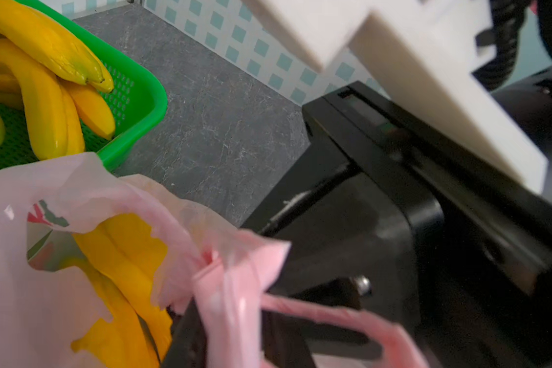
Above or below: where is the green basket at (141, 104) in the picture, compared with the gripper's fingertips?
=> above
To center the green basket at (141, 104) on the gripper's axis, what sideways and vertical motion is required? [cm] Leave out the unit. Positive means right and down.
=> [-12.1, 6.1]
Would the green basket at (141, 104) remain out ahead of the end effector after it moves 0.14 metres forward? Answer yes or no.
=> yes
